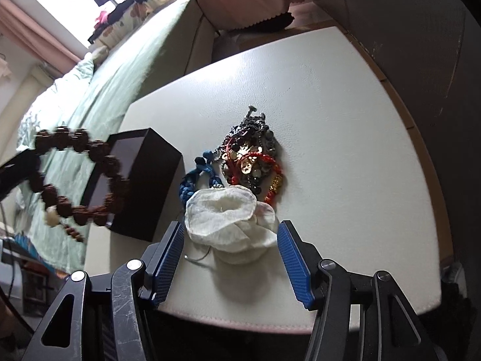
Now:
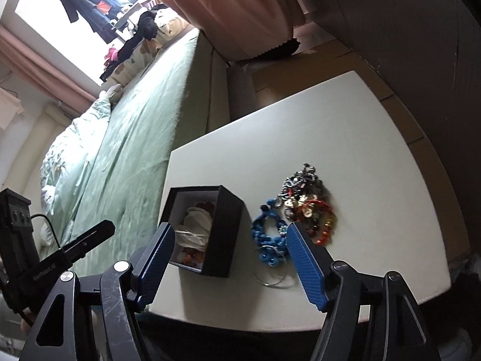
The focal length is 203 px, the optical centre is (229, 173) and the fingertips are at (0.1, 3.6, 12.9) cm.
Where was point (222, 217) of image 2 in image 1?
[146, 165]
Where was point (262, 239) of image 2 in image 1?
[187, 197]
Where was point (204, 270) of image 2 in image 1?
[115, 224]
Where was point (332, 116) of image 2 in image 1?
[299, 66]
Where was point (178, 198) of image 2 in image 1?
[116, 147]
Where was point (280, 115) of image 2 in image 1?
[239, 65]
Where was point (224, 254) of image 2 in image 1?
[146, 211]
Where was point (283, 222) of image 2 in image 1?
[218, 180]
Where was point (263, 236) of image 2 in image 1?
[190, 194]
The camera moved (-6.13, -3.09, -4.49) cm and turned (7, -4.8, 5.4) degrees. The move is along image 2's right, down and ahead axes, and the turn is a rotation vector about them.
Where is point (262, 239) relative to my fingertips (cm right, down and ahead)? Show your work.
Match in image 1: (187, 197)
Lens distortion: small
With the camera's turn undone = (187, 197) rotated by (-7, 4.8, -5.4) degrees = (207, 225)
Disparity in x = 207 - 262 = -55 px
Pixels from centre = 207 - 229 = -22 px
Depth = (focal length * move right - pixels from centre * move ahead) / disparity = (203 * (-6.13) - (-22) * (-4.49)) / (-55) = (-1244.39 - 98.78) / (-55) = -1343.17 / (-55) = 24.4 cm
Right of the camera ~ 4.2 cm
Down from the camera ~ 8.3 cm
From the fingertips = (right, down, depth) - fingertips = (4.2, 8.3, 24.4) - (0.1, 3.6, 12.9) = (4.1, 4.7, 11.5) cm
If I closed now, would that point be between the fingertips? no
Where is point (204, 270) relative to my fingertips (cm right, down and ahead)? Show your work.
Match in image 1: (115, 224)
Lens distortion: too large to triangulate
Depth ~ 21.9 cm
Right of the camera ~ -3.0 cm
Down from the camera ~ 11.4 cm
From the fingertips = (right, down, depth) - fingertips = (-3.0, 11.4, 21.9) - (0.1, 3.6, 12.9) = (-3.1, 7.8, 9.0) cm
If I closed now, would that point be between the fingertips? no
